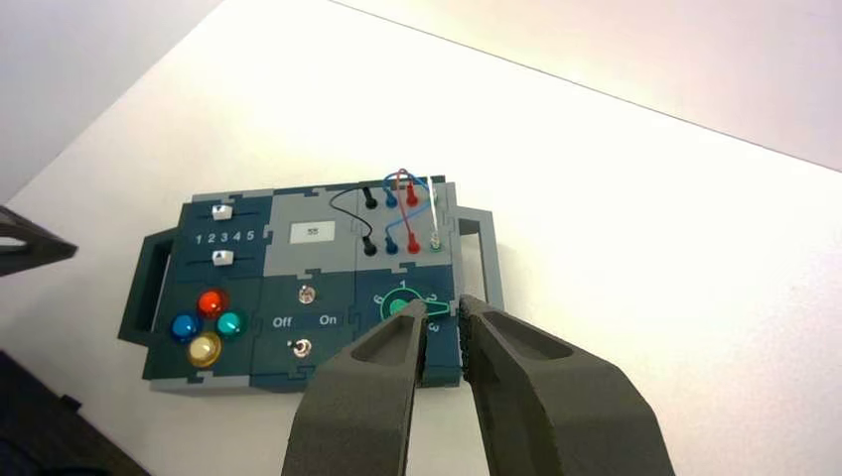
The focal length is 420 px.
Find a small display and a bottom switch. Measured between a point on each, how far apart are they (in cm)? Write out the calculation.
Small display: pixel (319, 233), depth ≈ 46.0 cm
Bottom switch: pixel (300, 347), depth ≈ 40.2 cm
Offset across the image ≈ 10.9 cm
Depth offset = 46.0 - 40.2 = 5.8 cm
Straight-line distance = √(offset across the image² + depth offset²) = √(10.9² + 5.8²) = 12.3 cm
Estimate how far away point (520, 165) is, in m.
0.591
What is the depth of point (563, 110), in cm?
62.9
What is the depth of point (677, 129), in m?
0.600
